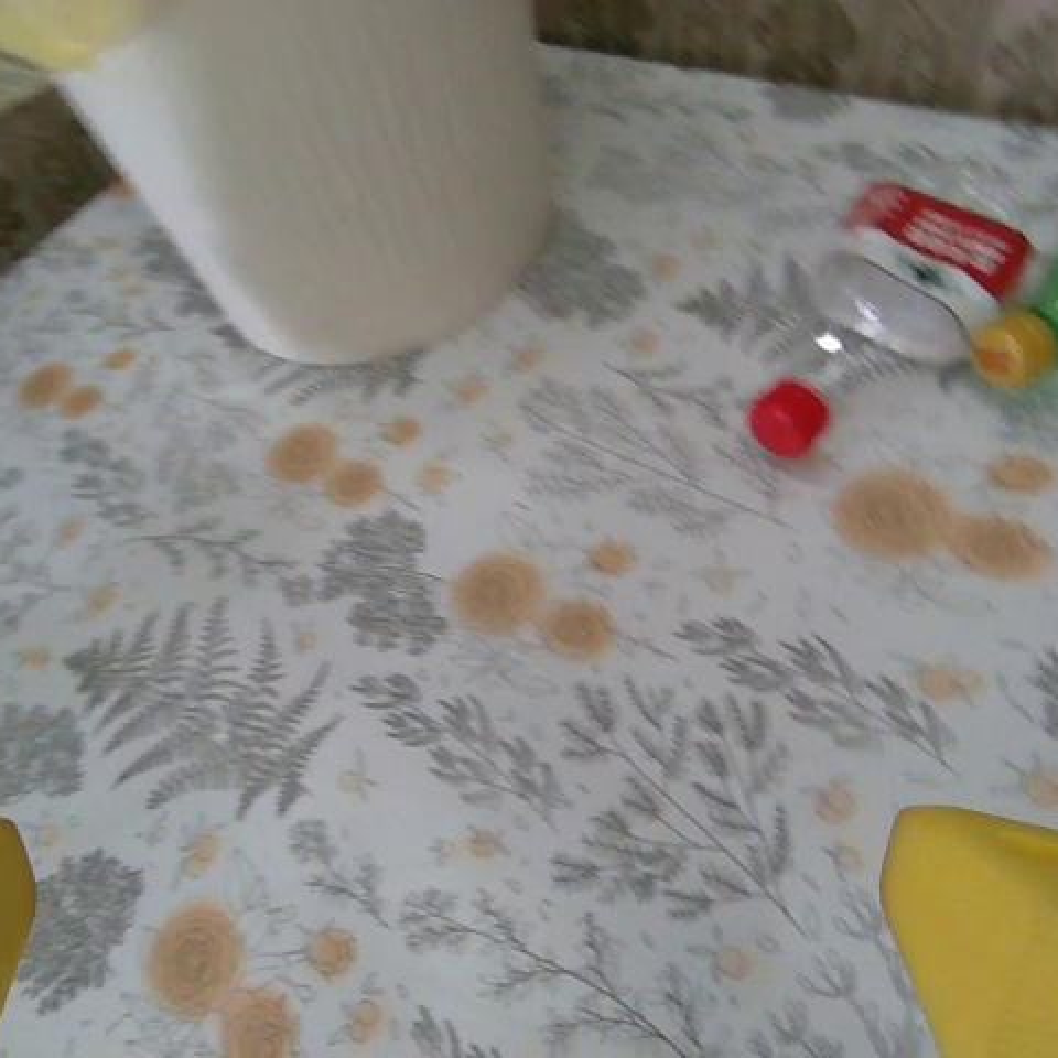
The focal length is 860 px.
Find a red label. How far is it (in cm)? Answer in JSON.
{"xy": [937, 230], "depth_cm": 39.5}
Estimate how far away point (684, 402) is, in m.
0.426
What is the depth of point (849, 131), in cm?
50.5
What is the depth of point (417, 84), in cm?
37.3
